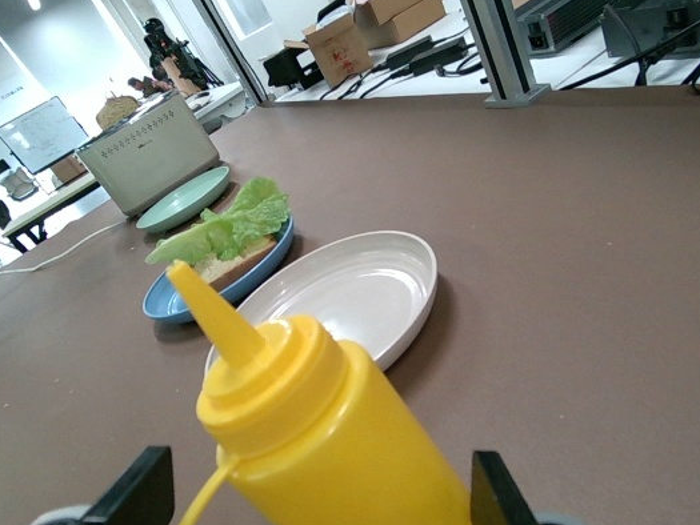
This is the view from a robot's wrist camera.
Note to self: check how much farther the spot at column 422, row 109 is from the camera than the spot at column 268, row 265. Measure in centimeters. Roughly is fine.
by 27 cm

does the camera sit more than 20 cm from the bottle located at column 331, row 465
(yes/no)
no

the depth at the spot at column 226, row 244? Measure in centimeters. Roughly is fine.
About 59 cm.

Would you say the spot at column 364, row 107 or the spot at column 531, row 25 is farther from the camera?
The spot at column 364, row 107 is further away.

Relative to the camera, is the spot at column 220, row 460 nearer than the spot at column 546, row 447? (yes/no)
yes

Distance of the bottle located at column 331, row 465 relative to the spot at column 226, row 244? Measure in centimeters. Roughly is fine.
My estimate is 50 cm.

